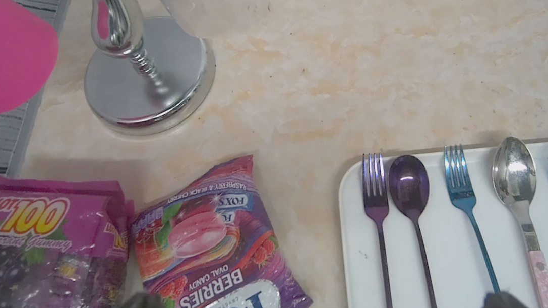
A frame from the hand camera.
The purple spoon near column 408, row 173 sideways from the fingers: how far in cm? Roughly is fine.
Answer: 9 to the right
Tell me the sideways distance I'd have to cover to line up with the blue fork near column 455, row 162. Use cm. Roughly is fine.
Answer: 14 to the right
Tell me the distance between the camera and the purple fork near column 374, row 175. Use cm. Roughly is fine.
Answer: 32
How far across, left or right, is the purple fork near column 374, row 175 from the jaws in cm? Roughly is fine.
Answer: 6 to the right
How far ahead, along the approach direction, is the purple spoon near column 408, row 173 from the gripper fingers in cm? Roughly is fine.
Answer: 19
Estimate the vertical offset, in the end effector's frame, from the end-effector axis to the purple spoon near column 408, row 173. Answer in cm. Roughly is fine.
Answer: 11 down
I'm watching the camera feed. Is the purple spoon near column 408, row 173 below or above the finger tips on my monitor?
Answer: above
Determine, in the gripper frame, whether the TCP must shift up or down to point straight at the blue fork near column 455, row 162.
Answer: down
